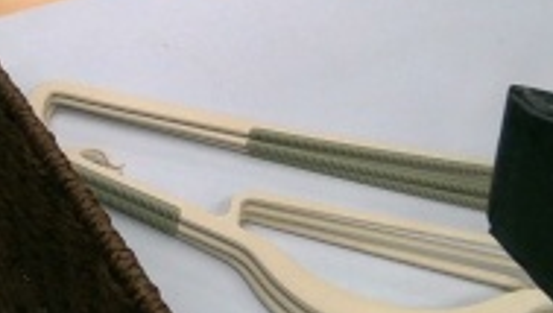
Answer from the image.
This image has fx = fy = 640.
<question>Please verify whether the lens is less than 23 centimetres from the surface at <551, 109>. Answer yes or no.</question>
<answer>yes</answer>
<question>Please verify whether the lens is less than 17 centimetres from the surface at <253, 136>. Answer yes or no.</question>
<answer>no</answer>
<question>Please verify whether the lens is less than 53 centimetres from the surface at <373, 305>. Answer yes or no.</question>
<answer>yes</answer>
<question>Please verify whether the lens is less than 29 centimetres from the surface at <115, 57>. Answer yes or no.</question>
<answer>no</answer>
